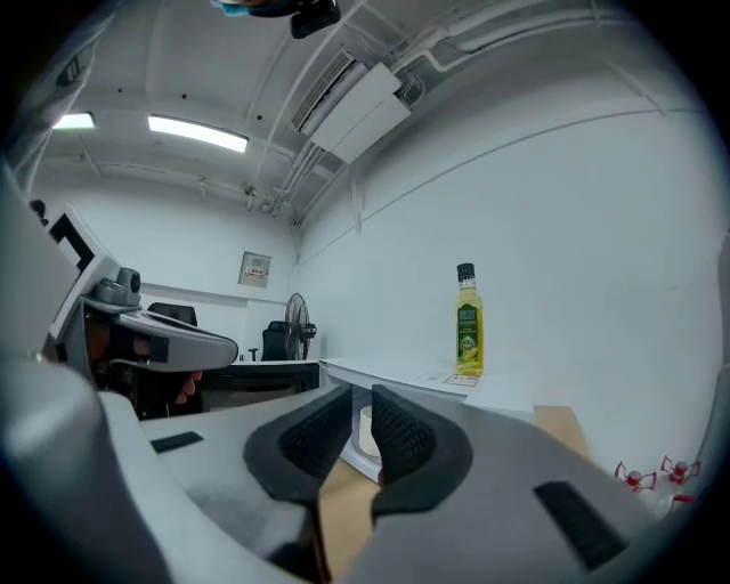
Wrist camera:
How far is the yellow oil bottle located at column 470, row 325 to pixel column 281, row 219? 3.37 m
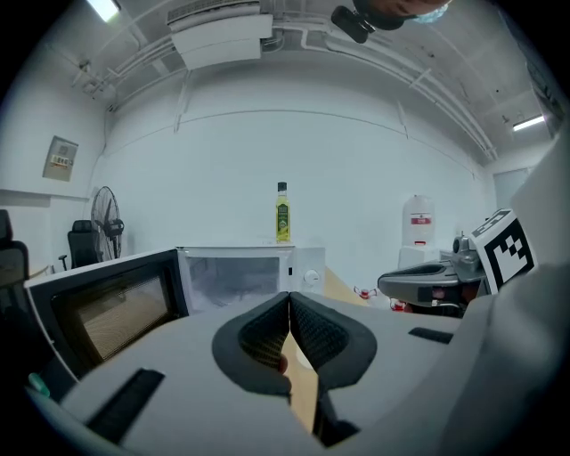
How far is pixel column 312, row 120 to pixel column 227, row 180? 0.95 m
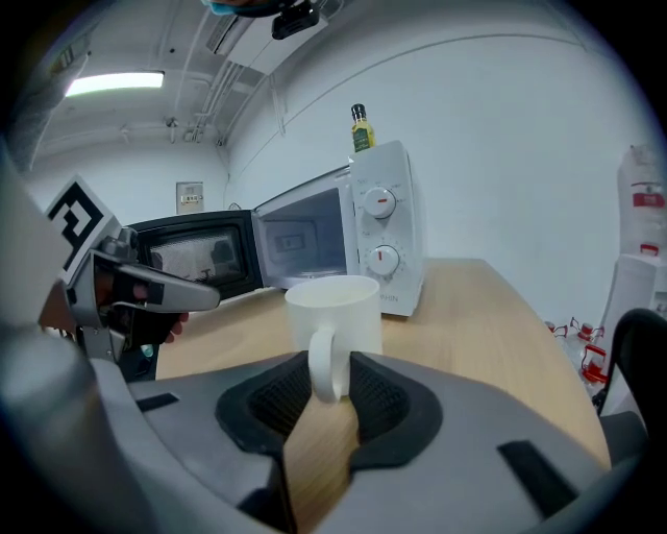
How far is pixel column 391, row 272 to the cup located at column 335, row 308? 0.12 m
